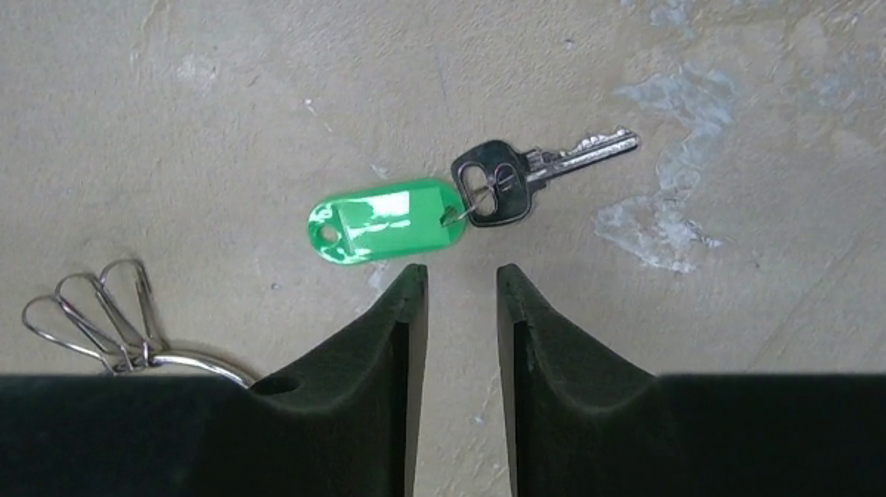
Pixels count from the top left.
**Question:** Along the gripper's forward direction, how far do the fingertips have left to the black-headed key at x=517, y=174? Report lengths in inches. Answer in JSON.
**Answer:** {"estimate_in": 1.3}

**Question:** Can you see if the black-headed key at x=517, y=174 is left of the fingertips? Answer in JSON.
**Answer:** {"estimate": false}

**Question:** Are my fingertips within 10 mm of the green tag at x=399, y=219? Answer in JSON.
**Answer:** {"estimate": false}

